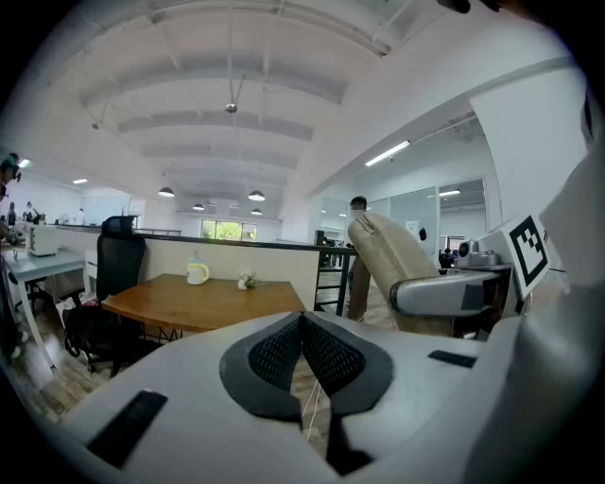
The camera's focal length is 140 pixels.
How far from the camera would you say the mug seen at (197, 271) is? 0.77 metres
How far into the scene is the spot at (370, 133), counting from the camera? 1.34 metres
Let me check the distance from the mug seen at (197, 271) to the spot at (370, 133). 2.12 metres
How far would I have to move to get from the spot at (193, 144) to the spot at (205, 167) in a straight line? 1.20 metres
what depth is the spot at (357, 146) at 1.58 metres
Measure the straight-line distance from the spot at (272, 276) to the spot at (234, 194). 6.05 metres
